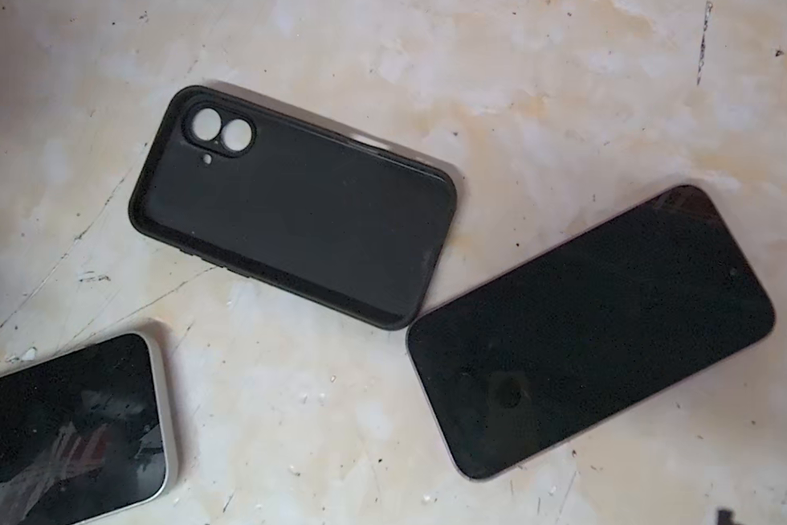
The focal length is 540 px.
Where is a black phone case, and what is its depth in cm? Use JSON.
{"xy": [314, 214], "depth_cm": 25.8}
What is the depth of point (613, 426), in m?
0.228
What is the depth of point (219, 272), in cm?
25.9
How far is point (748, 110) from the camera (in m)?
0.251
